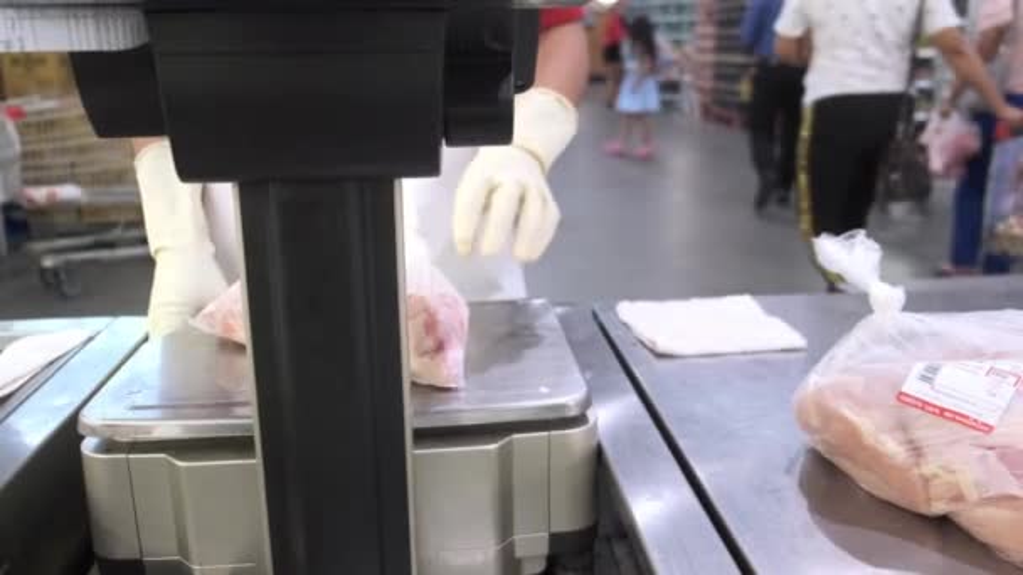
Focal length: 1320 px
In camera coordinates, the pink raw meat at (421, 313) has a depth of 1.026 meters.
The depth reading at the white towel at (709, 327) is 1.243 meters.
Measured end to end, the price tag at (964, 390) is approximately 0.082 meters.
